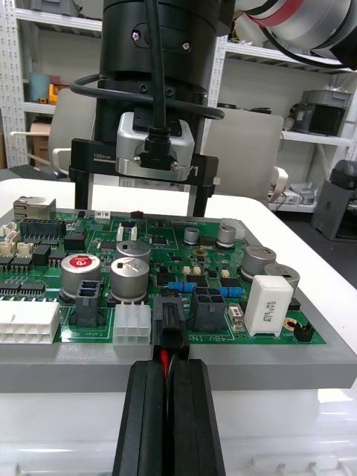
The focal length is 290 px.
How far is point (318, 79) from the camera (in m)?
2.866
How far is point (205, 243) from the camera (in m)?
0.206
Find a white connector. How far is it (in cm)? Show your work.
Position in the image: (15, 321)
Opposite edges: (29, 343), (30, 301)
Size in pixels = sqrt((30 - 29)^2 + (343 - 301)^2) = 42 px
Actual size ≈ 1.6 cm
Depth = focal length * actual size / size in pixels = 290 * 1.6 / 42 = 11.0 cm
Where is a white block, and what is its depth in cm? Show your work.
Position in the image: (268, 303)
Opposite edges: (261, 332), (275, 277)
Size in pixels = sqrt((275 - 261)^2 + (332 - 277)^2) = 57 px
Actual size ≈ 2.4 cm
Depth = focal length * actual size / size in pixels = 290 * 2.4 / 57 = 12.2 cm
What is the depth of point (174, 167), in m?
0.136
